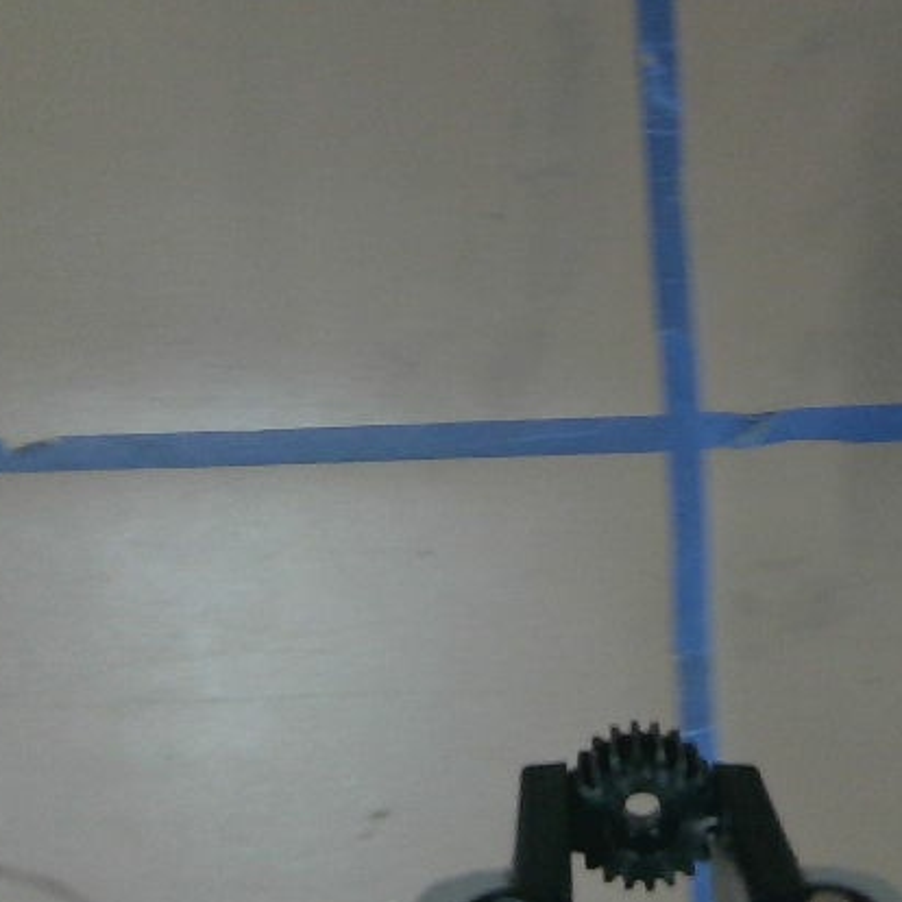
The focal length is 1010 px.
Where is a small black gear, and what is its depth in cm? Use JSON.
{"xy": [639, 785], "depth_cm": 14.2}
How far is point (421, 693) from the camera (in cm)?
27.8
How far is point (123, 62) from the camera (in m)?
0.257
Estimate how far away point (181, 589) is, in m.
0.279
